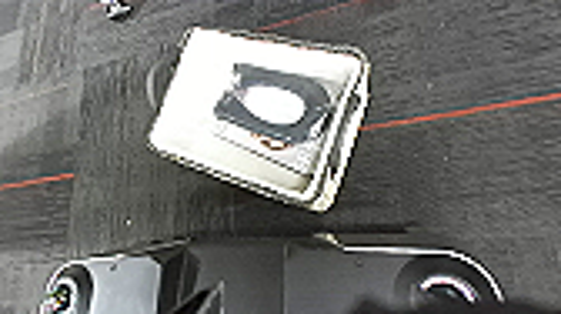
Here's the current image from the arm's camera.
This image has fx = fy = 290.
[request] What's the camera depth reading for the basket @ (x=185, y=105)? (in metres) Roughly is fine.
[reply] Approximately 0.65 m.
[request] What's the length of the vector from the basket @ (x=185, y=105) to the point at (x=432, y=268)? (in metres) Roughly is fine.
[reply] Approximately 0.55 m.
[request] Distance of the point at (x=41, y=48) relative to the point at (x=288, y=175)? (in metres) Roughly is fine.
[reply] Approximately 1.08 m.
[request] Is the distance from the camera to the point at (x=105, y=295) greater than the distance to the point at (x=288, y=175)? Return a boolean.
[reply] False
[request] Report the point-to-point distance between the point at (x=515, y=282) and the point at (x=412, y=248). (in metres) Roughly is fine.
[reply] Approximately 0.32 m.
[request] Between the point at (x=41, y=48) and the point at (x=282, y=205), what's closest to the camera?
[reply] The point at (x=282, y=205).
[request] The point at (x=105, y=295) is how far from the point at (x=282, y=205)? (in metres) Roughly is fine.
[reply] Approximately 0.37 m.
[request] From where the camera stands, is the point at (x=412, y=248) or the point at (x=515, y=282) closer?
[reply] The point at (x=412, y=248).
